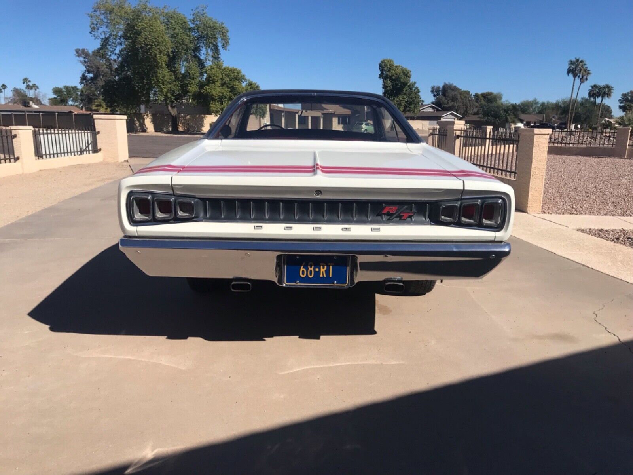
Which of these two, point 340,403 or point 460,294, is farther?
point 460,294

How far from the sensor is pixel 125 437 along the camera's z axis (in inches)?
103

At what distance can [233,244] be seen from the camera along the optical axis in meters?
2.95

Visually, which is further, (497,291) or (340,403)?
(497,291)

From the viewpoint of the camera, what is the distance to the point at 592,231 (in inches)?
291

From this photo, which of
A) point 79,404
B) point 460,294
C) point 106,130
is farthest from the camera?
point 106,130

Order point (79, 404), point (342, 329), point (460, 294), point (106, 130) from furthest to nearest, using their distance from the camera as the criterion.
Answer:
point (106, 130), point (460, 294), point (342, 329), point (79, 404)

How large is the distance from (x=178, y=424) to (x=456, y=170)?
214 cm

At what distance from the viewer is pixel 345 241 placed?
9.84ft

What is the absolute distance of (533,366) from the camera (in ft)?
11.2

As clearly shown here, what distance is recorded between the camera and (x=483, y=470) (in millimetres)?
2430

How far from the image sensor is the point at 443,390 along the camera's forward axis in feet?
10.2

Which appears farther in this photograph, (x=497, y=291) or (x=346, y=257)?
(x=497, y=291)

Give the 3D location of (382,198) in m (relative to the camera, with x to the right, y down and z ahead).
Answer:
(0.37, -0.21, 2.98)

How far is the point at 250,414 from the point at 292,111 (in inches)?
115

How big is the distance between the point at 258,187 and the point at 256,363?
3.83 ft

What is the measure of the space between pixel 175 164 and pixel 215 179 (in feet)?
1.45

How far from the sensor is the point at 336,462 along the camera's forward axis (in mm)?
2465

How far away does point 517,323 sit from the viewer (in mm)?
4066

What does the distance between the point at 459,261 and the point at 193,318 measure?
2075mm

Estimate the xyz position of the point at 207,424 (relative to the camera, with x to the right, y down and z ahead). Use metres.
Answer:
(-0.56, 0.96, 2.74)

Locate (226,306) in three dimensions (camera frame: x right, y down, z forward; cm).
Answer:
(-73, 55, 431)

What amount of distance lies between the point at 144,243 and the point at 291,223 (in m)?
0.82
